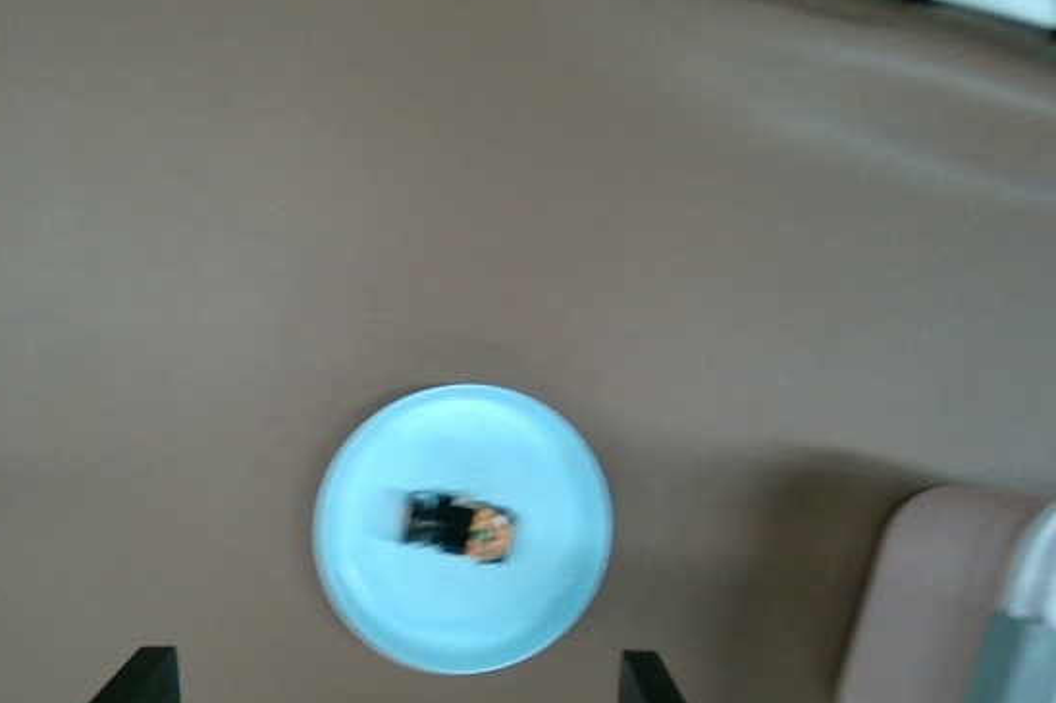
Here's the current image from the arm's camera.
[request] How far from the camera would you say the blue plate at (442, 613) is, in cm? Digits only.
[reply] 49.1
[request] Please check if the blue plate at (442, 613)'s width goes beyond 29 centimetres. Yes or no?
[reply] No
